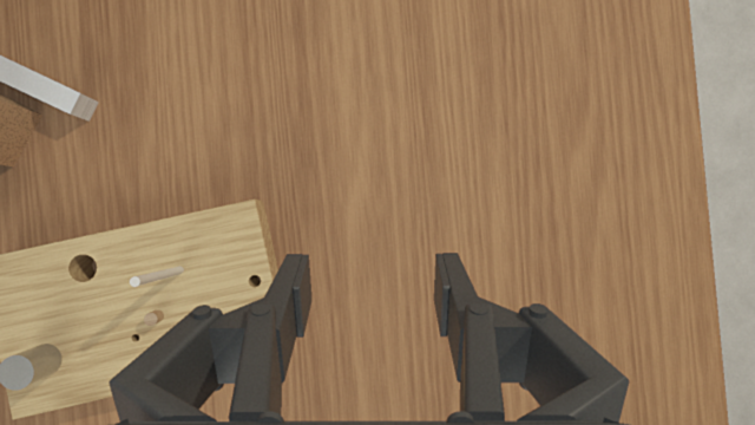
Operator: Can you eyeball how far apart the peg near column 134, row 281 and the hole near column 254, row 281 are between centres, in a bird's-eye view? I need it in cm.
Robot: 4.4
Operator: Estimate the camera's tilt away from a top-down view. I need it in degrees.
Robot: 3
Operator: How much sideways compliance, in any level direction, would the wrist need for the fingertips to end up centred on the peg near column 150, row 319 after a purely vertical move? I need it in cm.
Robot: 12.7
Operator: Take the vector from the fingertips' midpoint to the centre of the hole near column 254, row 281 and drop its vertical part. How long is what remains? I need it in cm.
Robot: 6.7
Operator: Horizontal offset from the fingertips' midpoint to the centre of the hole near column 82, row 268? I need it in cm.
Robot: 16.5
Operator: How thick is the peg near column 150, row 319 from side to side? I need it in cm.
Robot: 0.8
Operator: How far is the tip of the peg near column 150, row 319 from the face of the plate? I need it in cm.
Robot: 1.0
